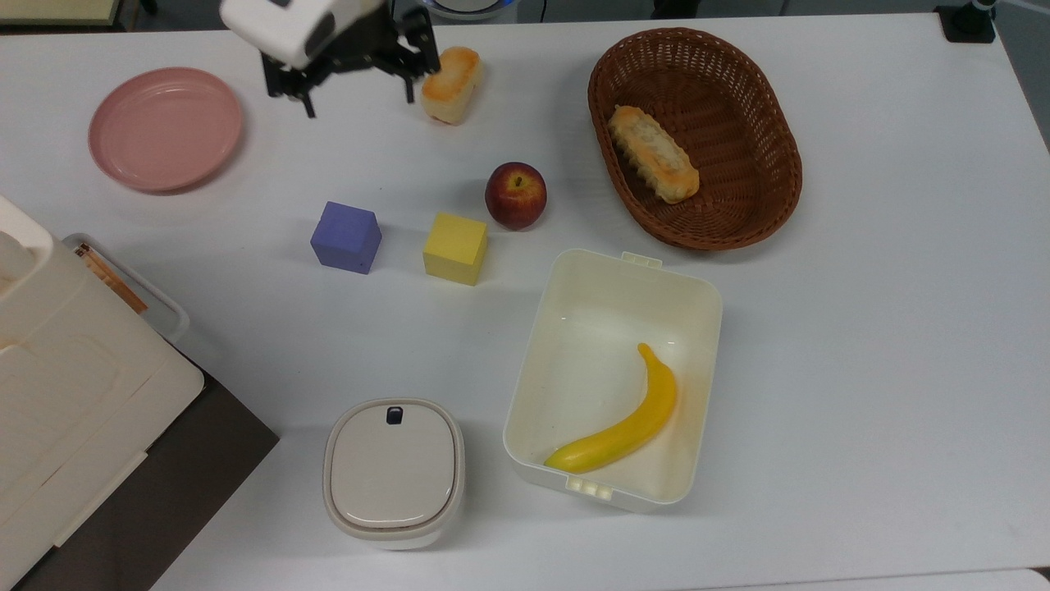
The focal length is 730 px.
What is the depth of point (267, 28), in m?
0.483
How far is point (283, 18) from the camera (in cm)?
48.3
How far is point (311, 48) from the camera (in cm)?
50.0
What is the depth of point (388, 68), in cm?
62.9
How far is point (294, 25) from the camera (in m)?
0.483
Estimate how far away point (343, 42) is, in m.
0.554
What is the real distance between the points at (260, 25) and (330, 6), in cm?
4.7
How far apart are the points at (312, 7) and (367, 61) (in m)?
0.127
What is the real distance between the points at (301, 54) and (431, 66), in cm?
17.4
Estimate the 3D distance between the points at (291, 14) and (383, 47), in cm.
13.5
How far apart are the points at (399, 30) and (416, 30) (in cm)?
1.3
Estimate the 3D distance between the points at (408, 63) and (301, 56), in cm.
17.4
